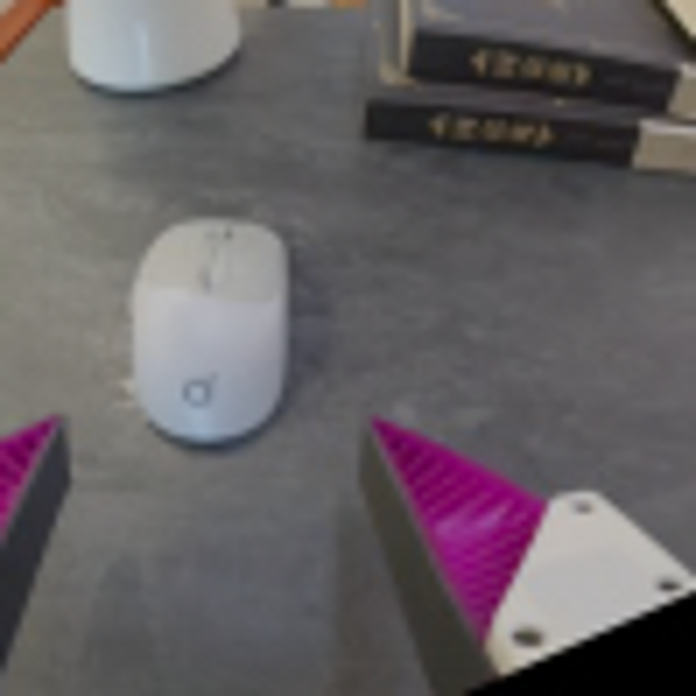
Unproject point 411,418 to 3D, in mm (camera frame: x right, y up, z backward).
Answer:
(27, -30, -253)

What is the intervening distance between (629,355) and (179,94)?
12.29 inches

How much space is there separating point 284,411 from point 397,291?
0.079 m

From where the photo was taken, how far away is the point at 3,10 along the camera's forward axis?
1634 mm

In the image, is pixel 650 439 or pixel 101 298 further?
pixel 101 298

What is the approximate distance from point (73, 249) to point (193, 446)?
0.128 meters

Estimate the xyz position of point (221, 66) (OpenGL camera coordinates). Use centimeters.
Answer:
(-8.3, 19.1, -38.4)

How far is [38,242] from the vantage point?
28.8 centimetres

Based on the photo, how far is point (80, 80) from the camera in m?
0.369

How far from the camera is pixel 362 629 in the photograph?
0.205 meters

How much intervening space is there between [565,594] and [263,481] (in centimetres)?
16.0

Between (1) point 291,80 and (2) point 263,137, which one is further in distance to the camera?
(1) point 291,80

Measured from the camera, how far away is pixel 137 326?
0.231 metres

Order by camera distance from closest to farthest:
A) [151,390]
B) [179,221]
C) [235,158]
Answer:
[151,390] → [179,221] → [235,158]

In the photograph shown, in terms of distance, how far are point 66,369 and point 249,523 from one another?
0.106 metres

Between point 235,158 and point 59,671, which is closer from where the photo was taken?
point 59,671

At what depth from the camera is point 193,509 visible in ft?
0.738

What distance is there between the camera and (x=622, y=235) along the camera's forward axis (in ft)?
1.042

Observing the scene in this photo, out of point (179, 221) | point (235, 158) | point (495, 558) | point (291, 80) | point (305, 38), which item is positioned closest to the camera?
point (495, 558)

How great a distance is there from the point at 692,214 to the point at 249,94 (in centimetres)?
29.7

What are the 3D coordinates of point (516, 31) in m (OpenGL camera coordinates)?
(0.104, 0.169, -0.308)

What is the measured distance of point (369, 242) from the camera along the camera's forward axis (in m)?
0.303

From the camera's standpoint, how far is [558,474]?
0.794ft
